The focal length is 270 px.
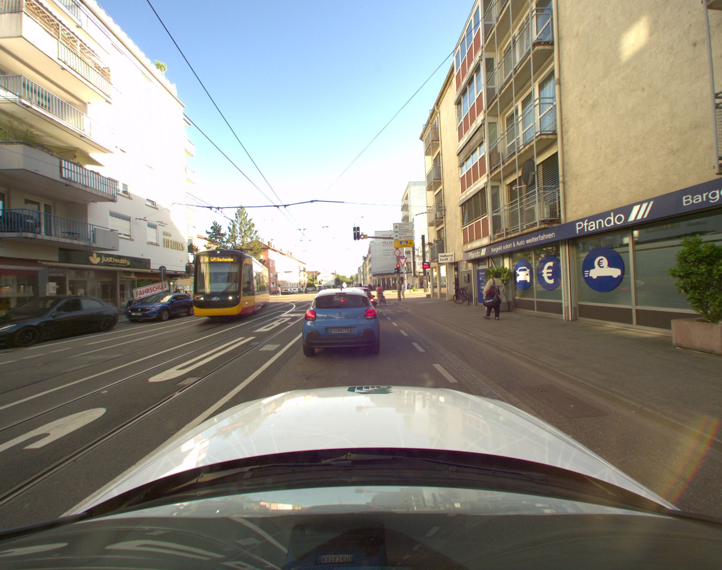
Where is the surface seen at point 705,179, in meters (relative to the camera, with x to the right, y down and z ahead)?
(6.29, -1.91, 5.01)

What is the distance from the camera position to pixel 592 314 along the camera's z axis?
24.9ft

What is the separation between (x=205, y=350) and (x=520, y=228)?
10.5m

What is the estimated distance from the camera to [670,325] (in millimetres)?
4888

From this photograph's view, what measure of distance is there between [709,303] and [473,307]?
9371 millimetres

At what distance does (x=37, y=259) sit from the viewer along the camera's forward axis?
42.0 ft

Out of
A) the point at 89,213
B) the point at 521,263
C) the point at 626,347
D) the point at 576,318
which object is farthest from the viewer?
the point at 89,213

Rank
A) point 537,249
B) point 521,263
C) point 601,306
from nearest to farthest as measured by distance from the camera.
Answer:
1. point 601,306
2. point 521,263
3. point 537,249

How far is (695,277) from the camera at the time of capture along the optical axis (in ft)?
15.7

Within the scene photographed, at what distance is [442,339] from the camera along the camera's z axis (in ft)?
24.1

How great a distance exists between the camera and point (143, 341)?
328 inches

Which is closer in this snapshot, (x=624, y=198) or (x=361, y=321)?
(x=361, y=321)

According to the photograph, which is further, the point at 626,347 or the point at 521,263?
the point at 521,263

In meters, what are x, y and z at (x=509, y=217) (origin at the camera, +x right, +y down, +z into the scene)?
(6.04, -2.73, 11.33)

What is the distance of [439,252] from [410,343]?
13233mm

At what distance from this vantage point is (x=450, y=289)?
1882cm

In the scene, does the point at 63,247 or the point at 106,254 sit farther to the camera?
the point at 106,254

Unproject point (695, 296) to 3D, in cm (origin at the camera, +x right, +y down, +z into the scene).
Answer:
(559, 22, 458)

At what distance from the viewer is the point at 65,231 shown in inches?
592

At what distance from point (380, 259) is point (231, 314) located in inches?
2473

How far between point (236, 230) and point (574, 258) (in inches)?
2381

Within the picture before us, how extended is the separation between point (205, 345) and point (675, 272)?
10.4 meters

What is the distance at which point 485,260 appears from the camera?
14750 mm
